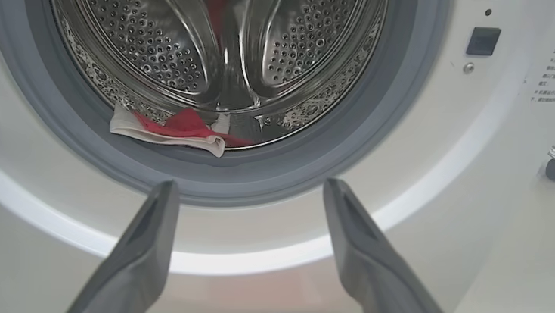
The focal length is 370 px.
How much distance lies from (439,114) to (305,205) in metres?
0.123

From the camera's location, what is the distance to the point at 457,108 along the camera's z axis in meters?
0.276

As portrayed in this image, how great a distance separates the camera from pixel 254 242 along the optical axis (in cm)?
31.9

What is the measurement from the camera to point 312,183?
0.298 m

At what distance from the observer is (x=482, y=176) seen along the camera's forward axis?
29.8 centimetres

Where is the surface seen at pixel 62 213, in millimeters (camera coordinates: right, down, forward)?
(-165, 44, 267)

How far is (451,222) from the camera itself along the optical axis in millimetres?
325

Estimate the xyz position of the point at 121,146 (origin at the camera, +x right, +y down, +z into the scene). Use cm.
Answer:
(-11.6, -0.7, 26.4)

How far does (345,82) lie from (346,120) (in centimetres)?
3.8

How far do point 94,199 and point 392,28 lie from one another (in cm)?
25.4

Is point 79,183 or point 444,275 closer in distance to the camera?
point 79,183

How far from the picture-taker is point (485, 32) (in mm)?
246

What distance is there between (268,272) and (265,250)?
0.077ft

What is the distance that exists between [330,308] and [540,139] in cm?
24.1

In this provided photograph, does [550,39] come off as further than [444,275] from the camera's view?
No

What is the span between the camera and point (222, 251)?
318mm

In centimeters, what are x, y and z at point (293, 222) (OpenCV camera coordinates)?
(1.3, 5.7, 31.6)

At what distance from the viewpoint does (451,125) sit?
282 mm

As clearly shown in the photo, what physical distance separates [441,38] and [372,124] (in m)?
0.071

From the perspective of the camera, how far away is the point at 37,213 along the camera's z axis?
0.851ft
